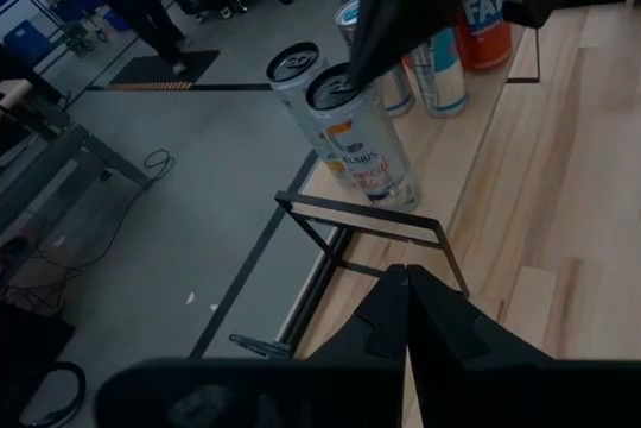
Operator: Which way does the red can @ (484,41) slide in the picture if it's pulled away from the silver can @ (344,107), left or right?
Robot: right
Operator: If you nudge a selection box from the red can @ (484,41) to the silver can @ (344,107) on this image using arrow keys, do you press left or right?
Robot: left
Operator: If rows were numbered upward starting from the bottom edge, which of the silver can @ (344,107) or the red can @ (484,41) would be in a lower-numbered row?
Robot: the silver can
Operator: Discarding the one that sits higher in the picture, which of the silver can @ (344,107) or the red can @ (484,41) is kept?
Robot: the silver can
